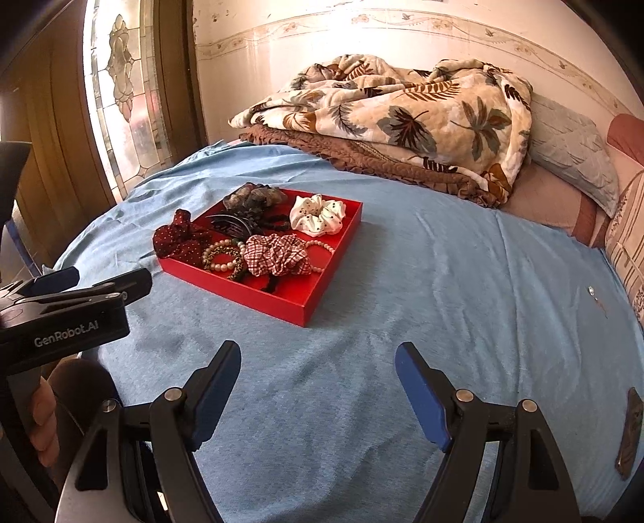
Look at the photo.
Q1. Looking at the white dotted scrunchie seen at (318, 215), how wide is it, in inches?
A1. 3.1 in wide.

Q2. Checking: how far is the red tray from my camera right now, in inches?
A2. The camera is 9.6 in from the red tray.

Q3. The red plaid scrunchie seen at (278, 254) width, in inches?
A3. roughly 3.0 in

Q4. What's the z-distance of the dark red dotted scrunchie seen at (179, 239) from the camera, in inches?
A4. That's 12.0 in.

